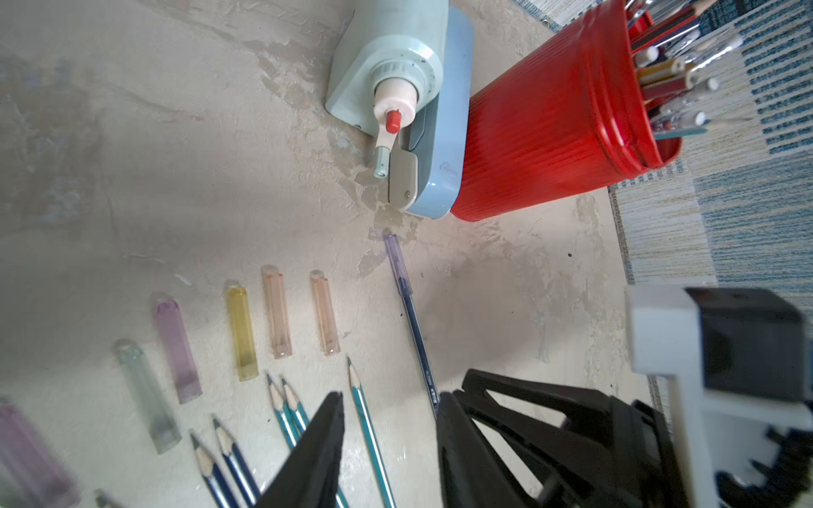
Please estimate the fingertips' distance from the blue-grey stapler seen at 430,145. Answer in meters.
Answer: 0.161 m
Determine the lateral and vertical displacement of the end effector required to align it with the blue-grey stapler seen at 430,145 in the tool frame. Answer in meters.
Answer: 0.026 m to the right, 0.057 m up
